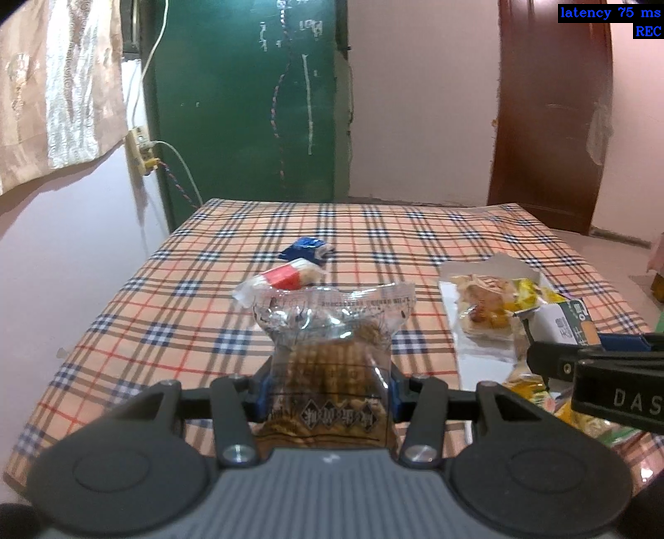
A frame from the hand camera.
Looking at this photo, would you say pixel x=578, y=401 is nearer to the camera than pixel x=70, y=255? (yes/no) Yes
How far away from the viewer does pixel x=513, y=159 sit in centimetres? 147.7cm
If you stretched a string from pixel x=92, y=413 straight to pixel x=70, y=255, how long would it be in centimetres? 55.5cm
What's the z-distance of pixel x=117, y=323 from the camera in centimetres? 33.4cm
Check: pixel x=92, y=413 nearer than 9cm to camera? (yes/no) No
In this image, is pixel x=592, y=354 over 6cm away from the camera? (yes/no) Yes
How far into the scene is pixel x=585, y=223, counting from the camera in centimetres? 161.2cm
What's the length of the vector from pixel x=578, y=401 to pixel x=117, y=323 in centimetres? 44.9cm
